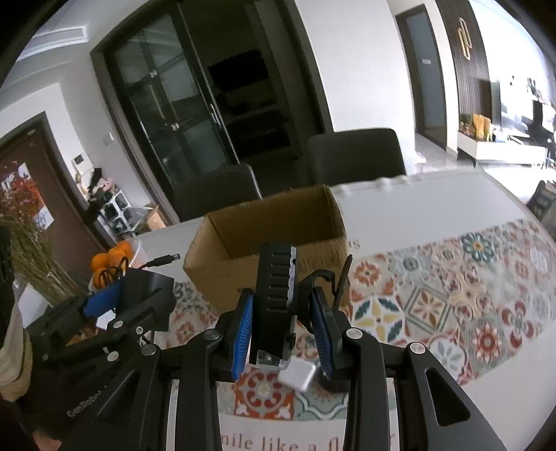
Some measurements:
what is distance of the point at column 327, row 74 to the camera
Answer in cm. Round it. 98 cm
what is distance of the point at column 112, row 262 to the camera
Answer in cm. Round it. 47 cm
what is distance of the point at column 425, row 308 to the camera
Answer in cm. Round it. 28 cm
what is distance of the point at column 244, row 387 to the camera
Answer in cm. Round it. 27 cm
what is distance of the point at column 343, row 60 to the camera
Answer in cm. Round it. 91 cm
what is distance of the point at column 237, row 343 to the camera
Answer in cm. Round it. 7 cm
